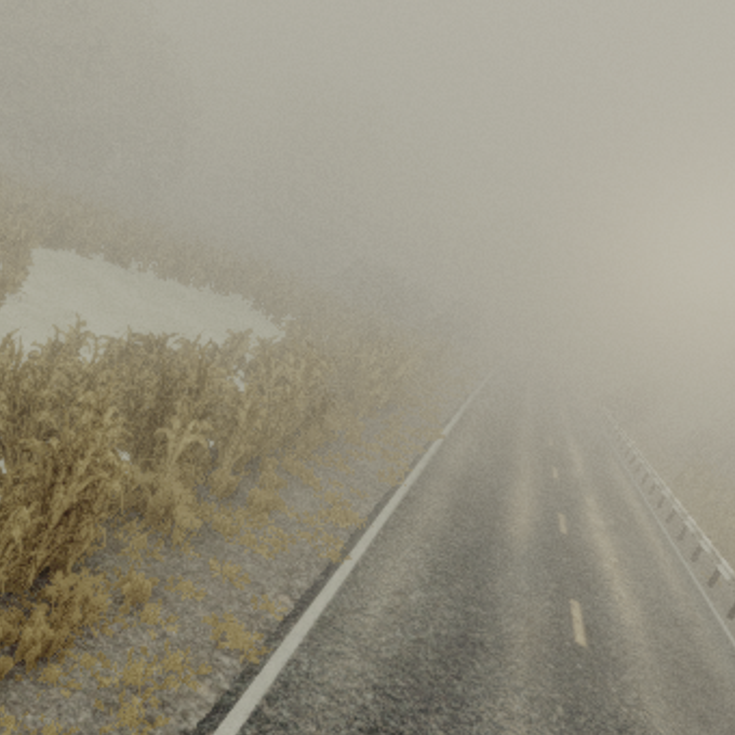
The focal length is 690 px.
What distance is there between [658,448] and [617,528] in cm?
2641

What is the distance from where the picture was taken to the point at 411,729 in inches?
289

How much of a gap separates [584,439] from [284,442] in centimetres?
2294

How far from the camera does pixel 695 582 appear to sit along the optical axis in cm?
1857

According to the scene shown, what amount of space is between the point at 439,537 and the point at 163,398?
19.3 ft

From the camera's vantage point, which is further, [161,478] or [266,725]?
[161,478]

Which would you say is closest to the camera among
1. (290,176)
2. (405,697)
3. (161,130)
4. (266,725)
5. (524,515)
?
(266,725)

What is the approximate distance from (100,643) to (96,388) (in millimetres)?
4636

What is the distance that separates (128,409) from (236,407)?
78.2 inches

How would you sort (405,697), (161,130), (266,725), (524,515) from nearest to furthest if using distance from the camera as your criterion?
(266,725), (405,697), (524,515), (161,130)

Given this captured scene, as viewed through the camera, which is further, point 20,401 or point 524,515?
point 524,515

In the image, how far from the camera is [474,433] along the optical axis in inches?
960

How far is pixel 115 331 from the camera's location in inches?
805

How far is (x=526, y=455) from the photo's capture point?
24.4m

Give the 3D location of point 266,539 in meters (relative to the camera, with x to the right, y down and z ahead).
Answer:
(-1.56, 2.60, 10.31)

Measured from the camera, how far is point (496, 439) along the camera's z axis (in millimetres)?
24788

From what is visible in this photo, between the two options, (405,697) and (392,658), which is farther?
(392,658)

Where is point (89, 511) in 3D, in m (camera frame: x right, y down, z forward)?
(-2.94, 1.52, 6.96)

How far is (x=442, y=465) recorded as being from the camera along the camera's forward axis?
1839cm

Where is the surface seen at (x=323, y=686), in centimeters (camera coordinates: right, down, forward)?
(-51, 340, 738)

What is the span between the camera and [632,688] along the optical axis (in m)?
10.7
